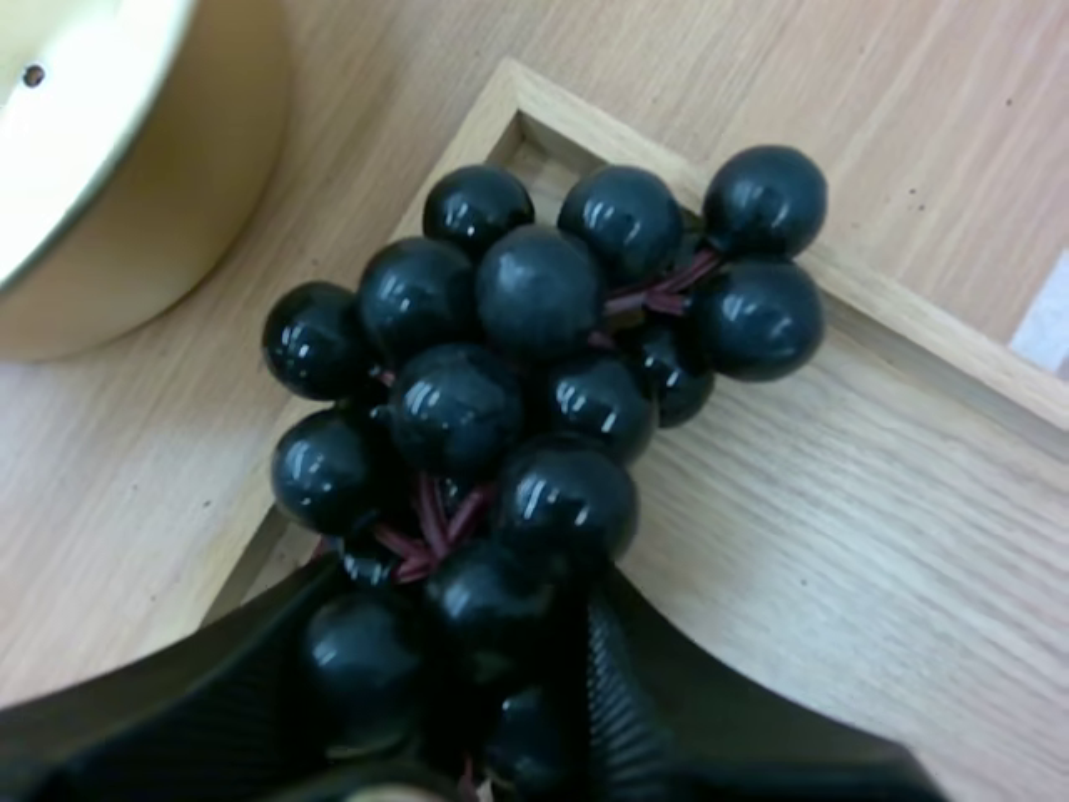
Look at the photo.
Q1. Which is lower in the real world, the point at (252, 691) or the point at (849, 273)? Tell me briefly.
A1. The one that's lower is the point at (849, 273).

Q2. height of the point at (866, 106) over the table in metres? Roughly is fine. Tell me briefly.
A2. Relative to the table, the height of the point at (866, 106) is 0.00 m.

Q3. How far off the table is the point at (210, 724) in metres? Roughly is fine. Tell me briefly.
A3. Measured up from the table, the point at (210, 724) is at 0.08 m.

